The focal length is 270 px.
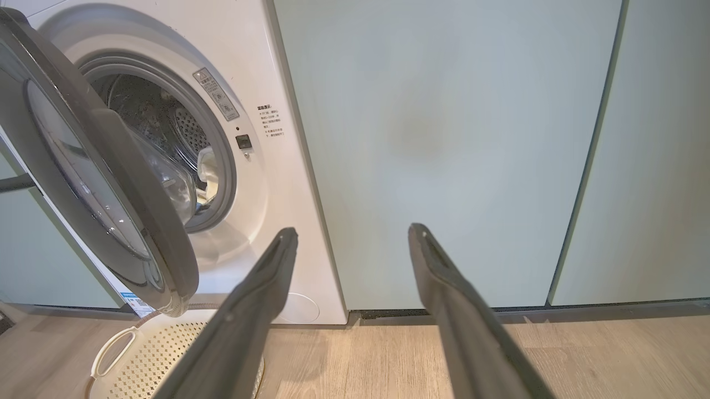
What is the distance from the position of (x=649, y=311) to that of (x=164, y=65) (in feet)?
3.320

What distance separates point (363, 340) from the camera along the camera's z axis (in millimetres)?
609

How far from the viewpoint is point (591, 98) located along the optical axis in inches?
13.08

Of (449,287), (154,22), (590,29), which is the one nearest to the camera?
(449,287)

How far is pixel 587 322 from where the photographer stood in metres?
0.564

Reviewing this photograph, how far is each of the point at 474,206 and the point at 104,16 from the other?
606mm

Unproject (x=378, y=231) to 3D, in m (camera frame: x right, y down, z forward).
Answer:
(0.046, 0.054, 0.470)

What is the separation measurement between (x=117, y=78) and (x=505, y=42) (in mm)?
585

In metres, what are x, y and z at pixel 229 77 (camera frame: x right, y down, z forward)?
(-0.168, -0.169, 0.363)

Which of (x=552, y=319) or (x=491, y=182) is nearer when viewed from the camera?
(x=491, y=182)

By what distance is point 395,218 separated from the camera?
17.87 inches

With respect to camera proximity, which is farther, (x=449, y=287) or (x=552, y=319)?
(x=552, y=319)

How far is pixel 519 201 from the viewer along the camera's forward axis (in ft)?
1.372

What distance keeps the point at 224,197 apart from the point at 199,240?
5.41 inches

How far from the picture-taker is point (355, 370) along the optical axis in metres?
0.552

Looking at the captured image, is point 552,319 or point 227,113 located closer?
point 227,113

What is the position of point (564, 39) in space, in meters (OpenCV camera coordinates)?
(0.252, -0.193, 0.303)

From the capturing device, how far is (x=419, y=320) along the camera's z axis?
2.055 ft

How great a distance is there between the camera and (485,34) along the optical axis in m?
0.310

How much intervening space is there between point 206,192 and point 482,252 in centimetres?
54.8

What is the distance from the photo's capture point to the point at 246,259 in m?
0.540

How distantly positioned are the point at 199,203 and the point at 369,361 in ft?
1.597

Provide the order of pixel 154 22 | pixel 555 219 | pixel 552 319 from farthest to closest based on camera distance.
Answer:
pixel 552 319, pixel 555 219, pixel 154 22
